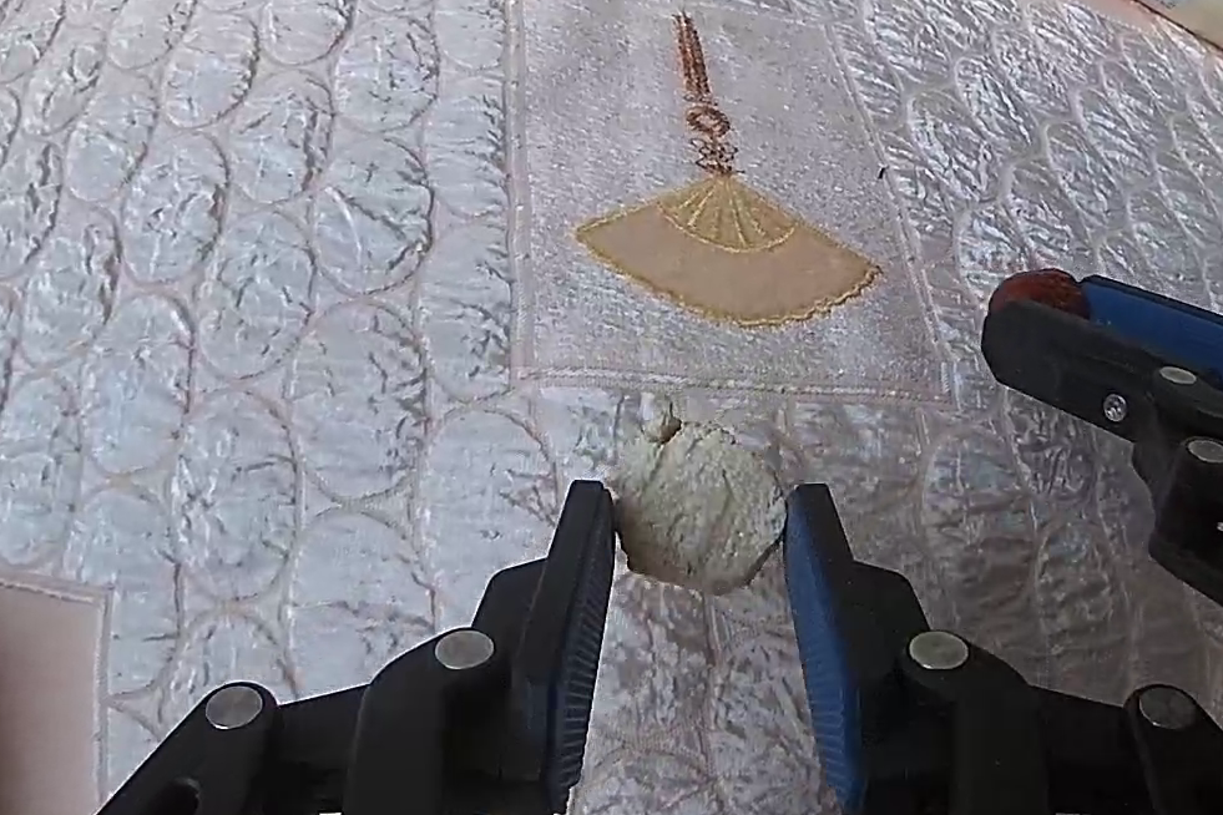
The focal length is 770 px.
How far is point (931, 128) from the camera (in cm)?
22.8
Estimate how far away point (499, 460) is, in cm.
15.4
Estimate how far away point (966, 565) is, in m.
0.17
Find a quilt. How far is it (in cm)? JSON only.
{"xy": [207, 137], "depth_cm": 16.9}
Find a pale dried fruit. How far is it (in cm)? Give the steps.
Position in the image: (700, 517)
Edge pixels: (660, 581), (722, 429)
Size in pixels = sqrt((722 - 660)^2 + (581 - 429)^2) = 164 px
Real size ≈ 2.8 cm
Distance from the camera = focal length * real size / size in pixels = 770 * 2.8 / 164 = 13.1 cm
